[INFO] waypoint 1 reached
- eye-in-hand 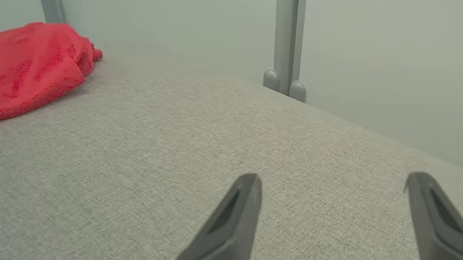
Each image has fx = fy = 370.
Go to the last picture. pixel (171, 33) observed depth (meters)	0.976
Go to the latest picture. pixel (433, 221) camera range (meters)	0.074
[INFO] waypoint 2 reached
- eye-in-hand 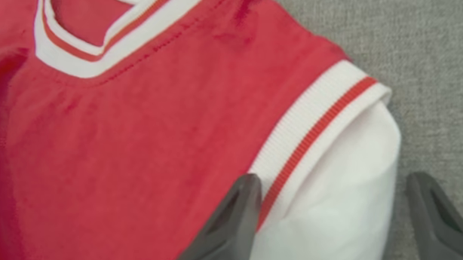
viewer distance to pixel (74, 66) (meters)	0.169
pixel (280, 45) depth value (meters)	0.112
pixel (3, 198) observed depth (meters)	0.149
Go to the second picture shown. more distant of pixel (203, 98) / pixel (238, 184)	pixel (203, 98)
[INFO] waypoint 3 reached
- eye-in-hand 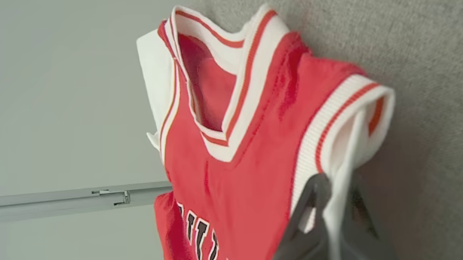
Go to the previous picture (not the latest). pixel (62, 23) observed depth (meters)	0.196
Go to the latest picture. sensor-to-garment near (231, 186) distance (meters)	0.188
